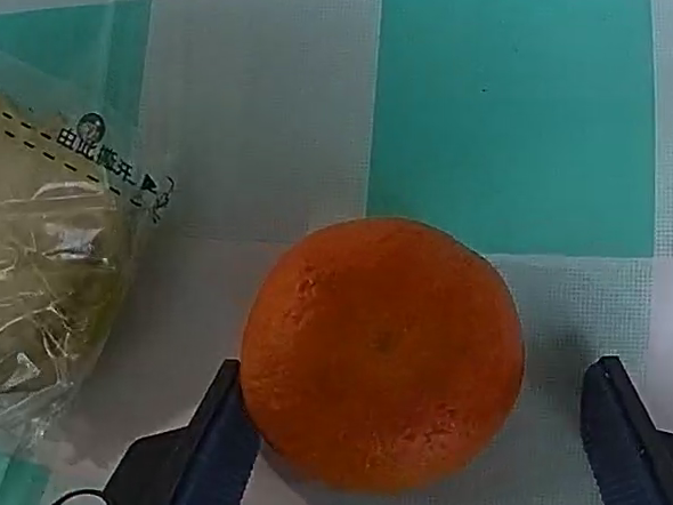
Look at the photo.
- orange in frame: True
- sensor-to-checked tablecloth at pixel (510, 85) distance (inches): 5.5
